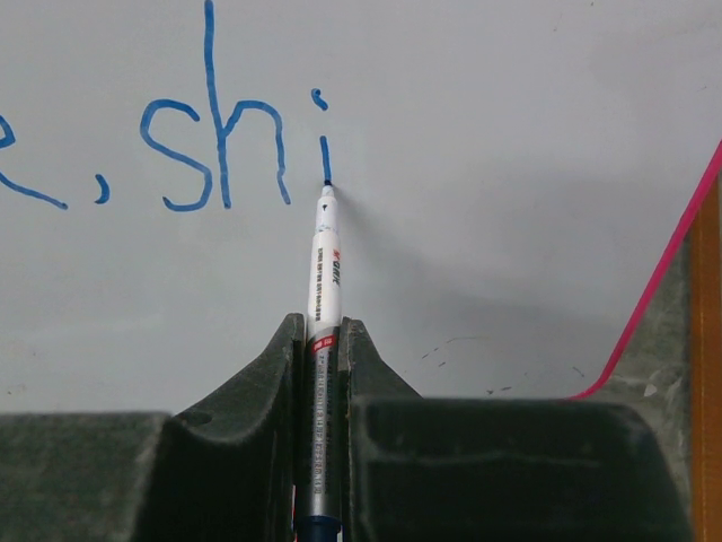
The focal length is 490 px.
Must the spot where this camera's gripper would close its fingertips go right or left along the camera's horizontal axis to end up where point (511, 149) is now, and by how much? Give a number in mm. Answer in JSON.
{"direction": "right", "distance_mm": 69}

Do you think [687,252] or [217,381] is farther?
[687,252]

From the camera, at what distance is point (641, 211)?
0.225 metres

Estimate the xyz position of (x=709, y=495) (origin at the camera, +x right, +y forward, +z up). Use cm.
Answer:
(22.7, 32.2, -14.6)

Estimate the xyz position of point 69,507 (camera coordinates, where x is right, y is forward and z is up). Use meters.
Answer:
(-0.018, 0.030, -0.015)

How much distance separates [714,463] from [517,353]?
0.574 ft

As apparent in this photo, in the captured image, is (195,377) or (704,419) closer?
(195,377)

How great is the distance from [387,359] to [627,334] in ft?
0.463

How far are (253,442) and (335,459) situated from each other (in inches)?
1.82

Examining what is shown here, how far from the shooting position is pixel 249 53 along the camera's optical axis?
6.27 inches

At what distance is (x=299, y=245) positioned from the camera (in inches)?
8.30

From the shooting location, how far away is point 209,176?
7.28 inches

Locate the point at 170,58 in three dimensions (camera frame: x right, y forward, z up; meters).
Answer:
(-0.062, 0.157, 0.069)

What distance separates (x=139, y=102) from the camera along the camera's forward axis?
164 mm

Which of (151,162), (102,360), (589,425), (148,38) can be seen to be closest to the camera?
(589,425)

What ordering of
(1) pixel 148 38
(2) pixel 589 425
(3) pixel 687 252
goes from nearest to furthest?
(2) pixel 589 425, (1) pixel 148 38, (3) pixel 687 252

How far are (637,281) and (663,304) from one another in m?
0.138

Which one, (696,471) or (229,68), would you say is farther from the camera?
(696,471)

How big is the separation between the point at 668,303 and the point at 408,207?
26.8 centimetres

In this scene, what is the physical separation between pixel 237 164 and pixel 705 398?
1.132 feet

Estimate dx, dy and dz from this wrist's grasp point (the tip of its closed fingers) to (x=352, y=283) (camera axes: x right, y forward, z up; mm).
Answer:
(5, 80, 12)

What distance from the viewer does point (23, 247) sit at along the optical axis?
0.635ft

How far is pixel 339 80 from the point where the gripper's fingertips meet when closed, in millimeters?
86

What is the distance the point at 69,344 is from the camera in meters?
0.228

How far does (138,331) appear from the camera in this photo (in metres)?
0.229

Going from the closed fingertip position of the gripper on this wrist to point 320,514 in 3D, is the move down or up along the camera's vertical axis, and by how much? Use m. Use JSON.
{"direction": "down", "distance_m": 0.028}

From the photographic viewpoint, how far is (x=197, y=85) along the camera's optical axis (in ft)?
0.536
